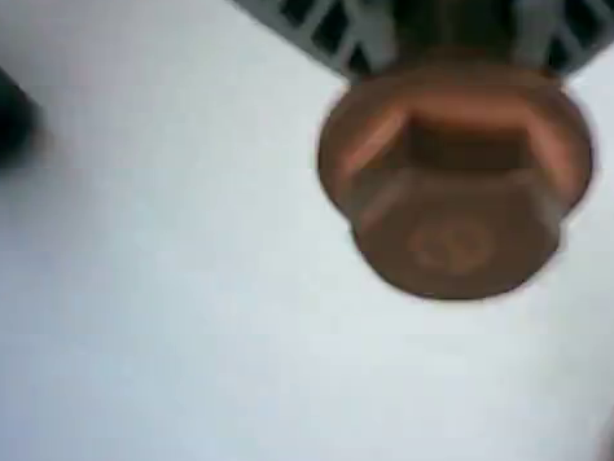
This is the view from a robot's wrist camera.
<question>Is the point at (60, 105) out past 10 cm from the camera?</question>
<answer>yes</answer>
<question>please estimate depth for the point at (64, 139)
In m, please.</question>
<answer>0.184 m</answer>
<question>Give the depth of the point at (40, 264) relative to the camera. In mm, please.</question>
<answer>195 mm</answer>
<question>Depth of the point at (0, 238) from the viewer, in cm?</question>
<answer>18.9 cm</answer>
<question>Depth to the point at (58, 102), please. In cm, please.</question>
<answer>18.0 cm</answer>
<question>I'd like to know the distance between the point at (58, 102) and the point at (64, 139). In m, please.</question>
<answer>0.011 m</answer>
